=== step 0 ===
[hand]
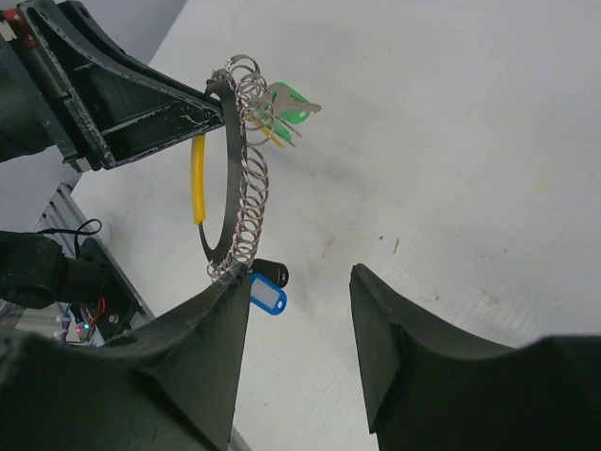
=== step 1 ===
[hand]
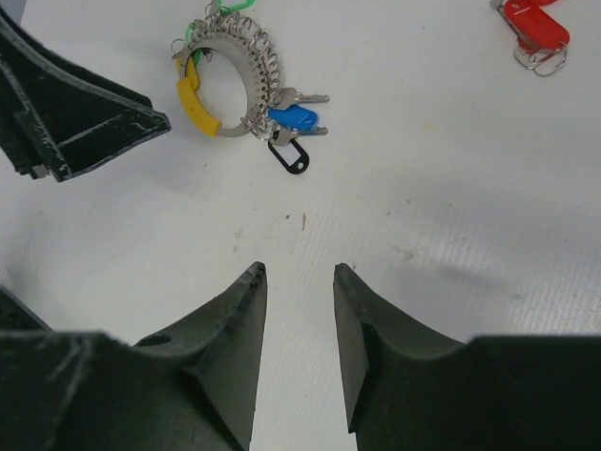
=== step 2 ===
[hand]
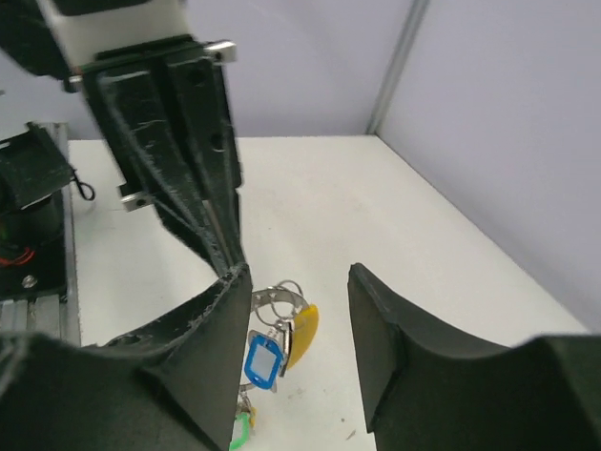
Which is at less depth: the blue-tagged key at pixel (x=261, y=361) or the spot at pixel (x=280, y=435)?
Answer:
The blue-tagged key at pixel (x=261, y=361) is closer.
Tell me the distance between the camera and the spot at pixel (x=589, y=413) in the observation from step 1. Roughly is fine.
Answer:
About 0.03 m.
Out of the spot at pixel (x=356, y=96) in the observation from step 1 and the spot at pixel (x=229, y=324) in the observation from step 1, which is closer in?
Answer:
The spot at pixel (x=229, y=324) in the observation from step 1 is nearer.
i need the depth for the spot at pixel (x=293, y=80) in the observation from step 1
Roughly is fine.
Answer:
0.33 m from the camera.
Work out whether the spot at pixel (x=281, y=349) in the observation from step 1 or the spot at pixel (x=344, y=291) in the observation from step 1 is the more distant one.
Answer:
I'd go with the spot at pixel (x=281, y=349) in the observation from step 1.
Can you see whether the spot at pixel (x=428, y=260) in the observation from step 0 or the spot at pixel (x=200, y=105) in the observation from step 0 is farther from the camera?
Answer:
The spot at pixel (x=428, y=260) in the observation from step 0 is further away.
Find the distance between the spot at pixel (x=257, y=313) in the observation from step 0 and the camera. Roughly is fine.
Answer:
0.39 m.
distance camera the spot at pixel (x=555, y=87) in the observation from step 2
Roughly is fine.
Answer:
It's about 0.61 m away.
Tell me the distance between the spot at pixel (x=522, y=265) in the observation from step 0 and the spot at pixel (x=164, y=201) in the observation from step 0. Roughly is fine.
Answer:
Just about 0.45 m.
